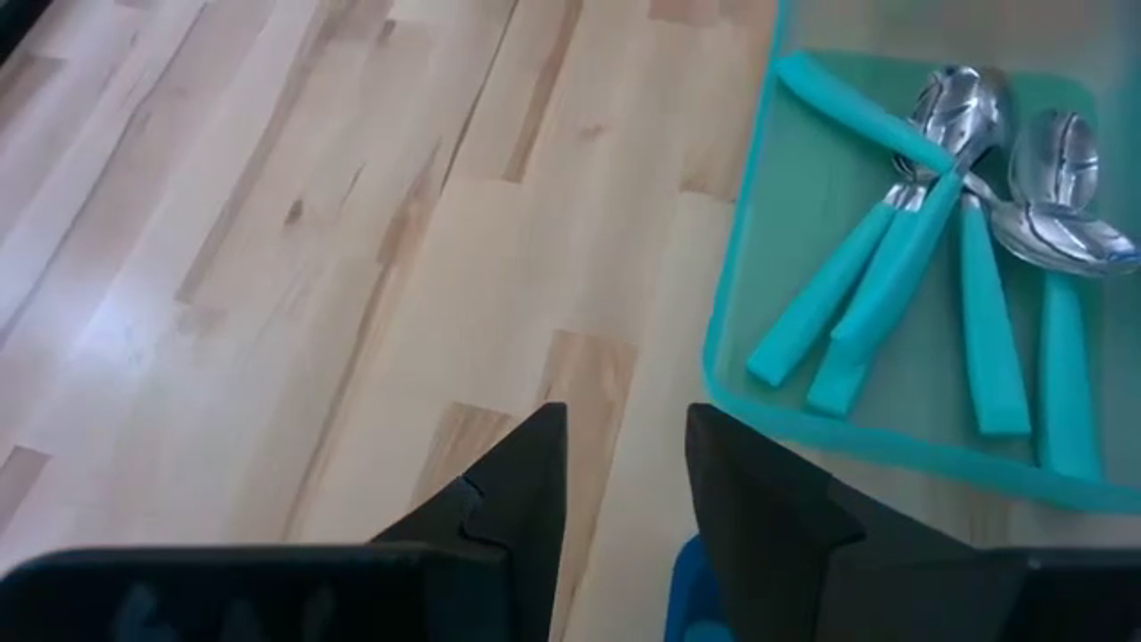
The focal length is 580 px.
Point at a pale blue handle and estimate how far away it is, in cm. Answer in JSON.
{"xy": [817, 88], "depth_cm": 31.2}
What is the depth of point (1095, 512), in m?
0.234
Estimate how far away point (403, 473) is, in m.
0.276
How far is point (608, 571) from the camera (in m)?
0.252
